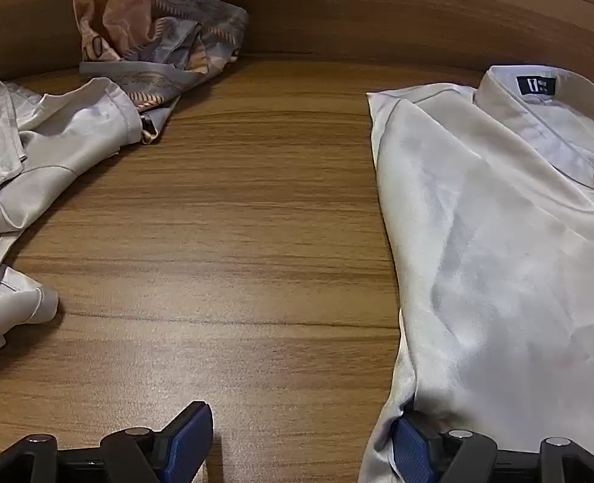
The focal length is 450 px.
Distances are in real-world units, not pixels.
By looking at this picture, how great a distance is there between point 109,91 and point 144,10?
0.244 feet

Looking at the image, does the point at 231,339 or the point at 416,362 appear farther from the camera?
the point at 231,339

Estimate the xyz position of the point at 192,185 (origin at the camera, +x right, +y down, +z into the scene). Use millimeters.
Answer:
(-61, -34, 263)

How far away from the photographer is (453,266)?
20.1 cm

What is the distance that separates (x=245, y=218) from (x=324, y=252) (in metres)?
0.048

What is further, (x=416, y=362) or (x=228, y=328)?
(x=228, y=328)

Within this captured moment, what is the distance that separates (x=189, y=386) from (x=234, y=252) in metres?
0.076

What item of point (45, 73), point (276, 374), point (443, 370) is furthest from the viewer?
point (45, 73)

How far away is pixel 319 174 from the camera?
0.899 ft

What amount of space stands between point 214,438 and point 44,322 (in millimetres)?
101

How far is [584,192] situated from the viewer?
281mm

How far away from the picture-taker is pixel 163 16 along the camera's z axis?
0.336 m

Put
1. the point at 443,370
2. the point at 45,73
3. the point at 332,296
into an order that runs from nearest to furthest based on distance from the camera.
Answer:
the point at 443,370 < the point at 332,296 < the point at 45,73

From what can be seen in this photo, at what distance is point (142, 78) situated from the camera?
306 millimetres

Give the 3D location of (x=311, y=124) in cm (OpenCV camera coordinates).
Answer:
(1.0, -8.3, 31.2)

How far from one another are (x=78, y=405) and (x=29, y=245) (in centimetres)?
10.8

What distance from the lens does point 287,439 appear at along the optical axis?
165mm

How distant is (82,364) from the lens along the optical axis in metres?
0.180

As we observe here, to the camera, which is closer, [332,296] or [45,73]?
[332,296]

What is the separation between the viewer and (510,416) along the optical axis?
0.511 feet

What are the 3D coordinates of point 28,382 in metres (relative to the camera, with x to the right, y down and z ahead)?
(-0.122, 0.060, 0.172)

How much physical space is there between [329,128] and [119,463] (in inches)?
10.64

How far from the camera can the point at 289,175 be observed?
0.894ft
